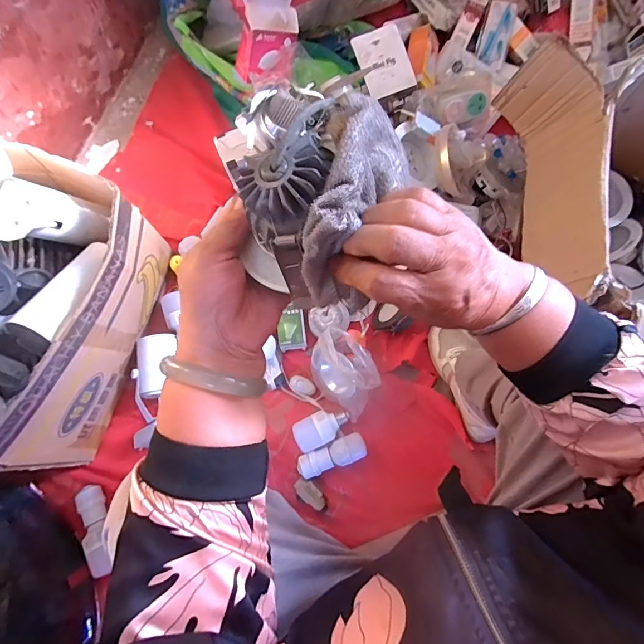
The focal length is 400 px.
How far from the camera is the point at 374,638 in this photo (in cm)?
24.2

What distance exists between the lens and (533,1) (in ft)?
3.155

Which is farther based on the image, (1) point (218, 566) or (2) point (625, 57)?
(2) point (625, 57)

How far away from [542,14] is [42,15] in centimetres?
110.7

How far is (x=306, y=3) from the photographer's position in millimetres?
819

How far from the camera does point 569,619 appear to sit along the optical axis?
0.199 metres

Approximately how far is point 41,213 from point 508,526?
2.266ft

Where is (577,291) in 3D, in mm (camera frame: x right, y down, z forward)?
(351, -43, 539)

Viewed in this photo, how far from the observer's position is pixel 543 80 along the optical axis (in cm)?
63.3

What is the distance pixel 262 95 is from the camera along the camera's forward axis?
68.1 centimetres

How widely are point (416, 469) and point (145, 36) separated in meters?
1.180

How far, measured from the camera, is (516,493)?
1.372ft

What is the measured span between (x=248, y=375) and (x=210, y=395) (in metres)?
0.031

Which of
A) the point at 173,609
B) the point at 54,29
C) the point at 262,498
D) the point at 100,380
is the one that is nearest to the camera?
the point at 173,609

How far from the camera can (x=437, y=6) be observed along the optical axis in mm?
979

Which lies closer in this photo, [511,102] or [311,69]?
[511,102]

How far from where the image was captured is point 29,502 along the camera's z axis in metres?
0.722

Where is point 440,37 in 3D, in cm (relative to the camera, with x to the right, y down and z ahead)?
(29.7, -71.2, 97.9)

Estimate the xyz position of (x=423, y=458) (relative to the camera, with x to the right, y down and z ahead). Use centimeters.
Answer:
(19.4, 25.9, 77.0)

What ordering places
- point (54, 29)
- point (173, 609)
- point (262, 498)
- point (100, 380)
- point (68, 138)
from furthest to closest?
point (68, 138)
point (54, 29)
point (100, 380)
point (262, 498)
point (173, 609)

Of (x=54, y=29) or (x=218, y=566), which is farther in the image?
(x=54, y=29)

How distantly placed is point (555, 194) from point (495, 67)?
0.509m

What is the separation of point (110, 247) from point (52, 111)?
1.497 feet
